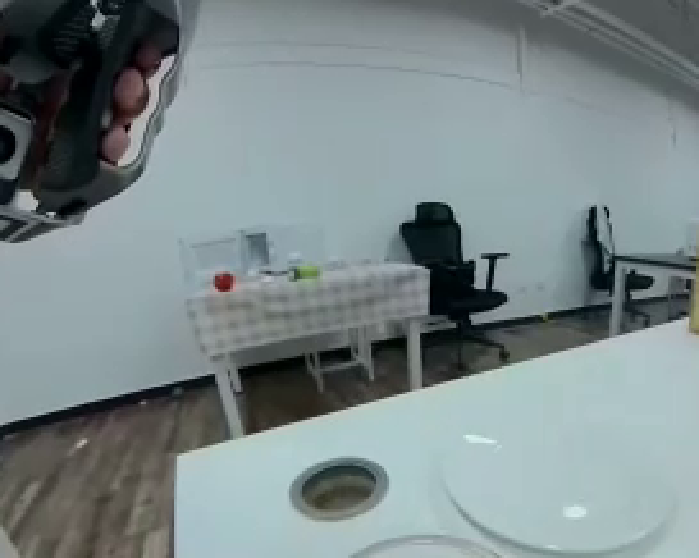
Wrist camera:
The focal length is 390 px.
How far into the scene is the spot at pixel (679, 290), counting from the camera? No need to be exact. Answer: 3.8 meters.
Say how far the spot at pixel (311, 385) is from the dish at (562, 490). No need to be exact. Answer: 2.3 meters.
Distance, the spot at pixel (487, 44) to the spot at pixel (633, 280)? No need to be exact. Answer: 2.4 meters.
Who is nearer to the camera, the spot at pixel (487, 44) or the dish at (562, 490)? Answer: The dish at (562, 490).
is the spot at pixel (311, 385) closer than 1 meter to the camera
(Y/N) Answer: N.
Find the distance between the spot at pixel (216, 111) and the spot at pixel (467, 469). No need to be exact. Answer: 2.7 meters.
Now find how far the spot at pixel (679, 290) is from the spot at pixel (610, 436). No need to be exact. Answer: 5.2 meters.
